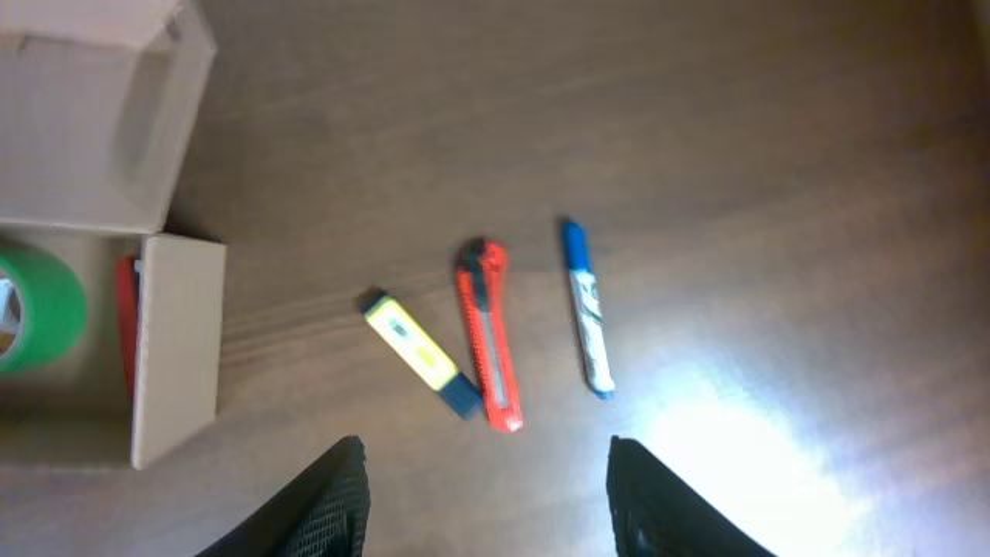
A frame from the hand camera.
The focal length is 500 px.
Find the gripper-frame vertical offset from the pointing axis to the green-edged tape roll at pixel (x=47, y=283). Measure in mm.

74 millimetres down

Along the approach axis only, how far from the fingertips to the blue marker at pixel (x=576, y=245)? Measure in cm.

29.8 centimetres

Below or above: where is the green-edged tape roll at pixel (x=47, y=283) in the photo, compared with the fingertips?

above

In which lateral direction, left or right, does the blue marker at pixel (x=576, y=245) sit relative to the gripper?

right

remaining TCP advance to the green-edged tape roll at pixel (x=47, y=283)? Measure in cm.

23.1 centimetres

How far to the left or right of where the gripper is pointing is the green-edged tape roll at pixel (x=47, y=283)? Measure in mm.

303 millimetres left

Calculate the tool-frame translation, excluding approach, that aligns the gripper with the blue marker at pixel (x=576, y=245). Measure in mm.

65 millimetres right, 70 millimetres down

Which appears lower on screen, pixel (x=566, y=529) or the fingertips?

pixel (x=566, y=529)

